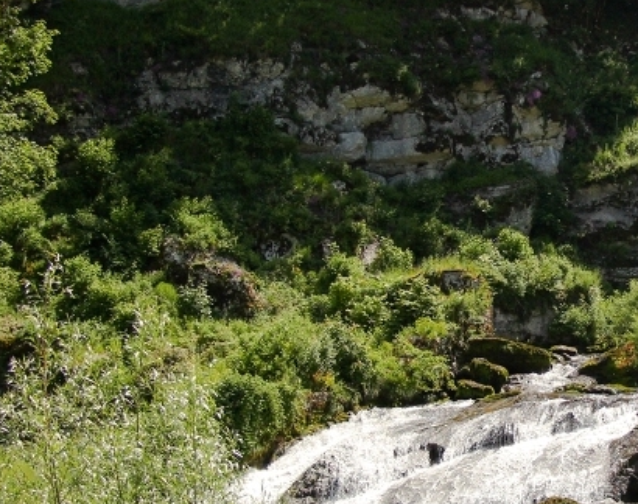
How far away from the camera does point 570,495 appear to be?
2081 centimetres

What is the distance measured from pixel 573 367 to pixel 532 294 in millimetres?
3668

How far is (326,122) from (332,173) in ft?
8.10

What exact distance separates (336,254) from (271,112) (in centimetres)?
702

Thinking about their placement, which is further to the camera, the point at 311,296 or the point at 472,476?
the point at 311,296

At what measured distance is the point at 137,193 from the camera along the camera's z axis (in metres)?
34.5

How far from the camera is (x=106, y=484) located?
24.3ft

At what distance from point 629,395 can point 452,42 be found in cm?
1993

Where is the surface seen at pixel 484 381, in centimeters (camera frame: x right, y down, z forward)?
(436, 341, 2931)

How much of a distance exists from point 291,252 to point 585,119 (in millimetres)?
13113

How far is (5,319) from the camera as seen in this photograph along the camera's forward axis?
29438 mm

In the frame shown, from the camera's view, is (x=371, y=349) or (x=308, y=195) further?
(x=308, y=195)

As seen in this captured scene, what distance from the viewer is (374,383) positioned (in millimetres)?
28794

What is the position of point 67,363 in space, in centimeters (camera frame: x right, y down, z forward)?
(-183, 81, 829)

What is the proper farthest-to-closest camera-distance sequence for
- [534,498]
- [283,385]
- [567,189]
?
[567,189]
[283,385]
[534,498]

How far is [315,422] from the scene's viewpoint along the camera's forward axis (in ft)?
89.6

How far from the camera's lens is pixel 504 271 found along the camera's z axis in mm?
33021

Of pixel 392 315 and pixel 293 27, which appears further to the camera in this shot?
pixel 293 27

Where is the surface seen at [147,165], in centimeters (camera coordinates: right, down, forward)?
(-541, -273, 3544)

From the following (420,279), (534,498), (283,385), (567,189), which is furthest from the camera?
(567,189)

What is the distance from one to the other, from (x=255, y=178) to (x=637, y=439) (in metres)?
17.7

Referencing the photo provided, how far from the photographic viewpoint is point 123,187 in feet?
113

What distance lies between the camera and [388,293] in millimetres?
32106
